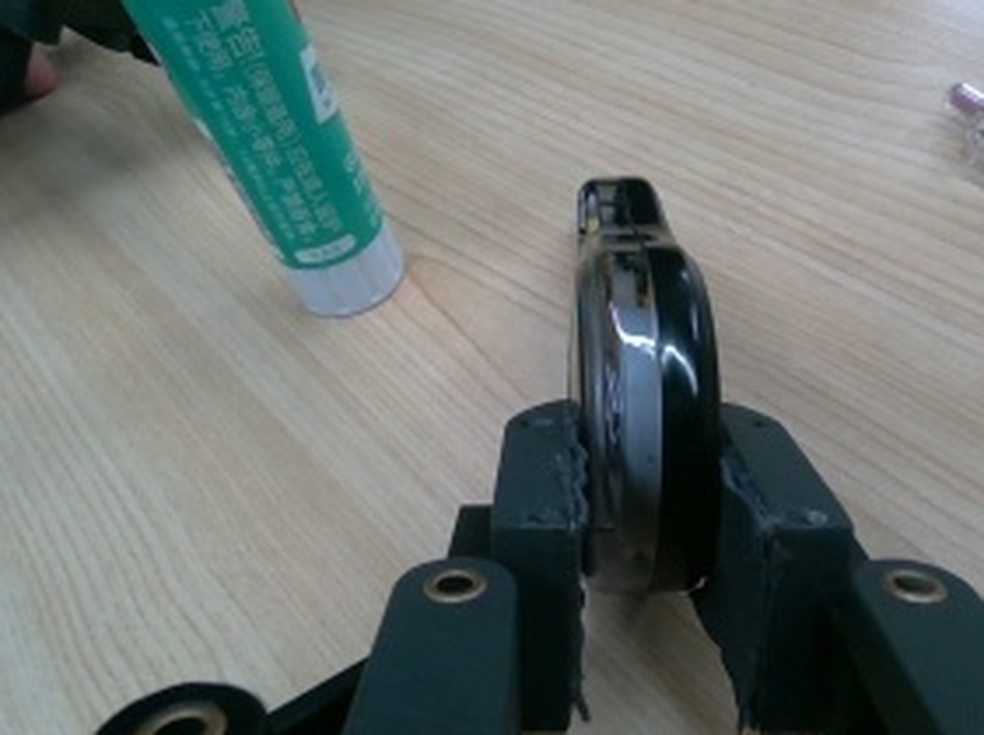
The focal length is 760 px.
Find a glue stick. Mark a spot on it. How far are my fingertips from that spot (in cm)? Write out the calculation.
Where the fingertips would meet: pixel (636, 464), depth ≈ 11.2 cm
Glue stick: pixel (236, 50), depth ≈ 12.1 cm
Forward = object depth − fingertip depth = 12.1 − 11.2 = 0.9 cm
Right of the fingertips ≈ -6.3 cm
Down from the fingertips ≈ -6.6 cm
Distance = √(forward² + right² + down²) = √(0.9² + (-6.3)² + (-6.6)²) = 9.2 cm
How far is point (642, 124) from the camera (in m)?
0.196
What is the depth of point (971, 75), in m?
0.188
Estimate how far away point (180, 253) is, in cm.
19.2
